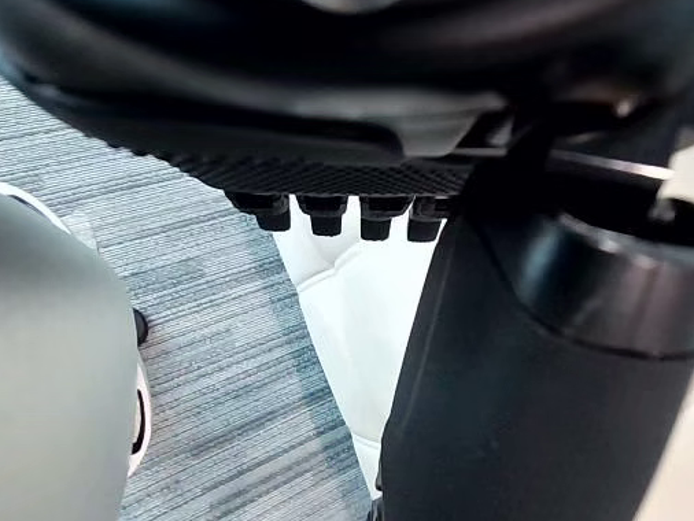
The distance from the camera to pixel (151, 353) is fifty-five centimetres.
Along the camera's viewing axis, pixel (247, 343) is fifty-nine centimetres out.
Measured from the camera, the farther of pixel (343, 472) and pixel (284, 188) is pixel (343, 472).
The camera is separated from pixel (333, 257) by forty centimetres.
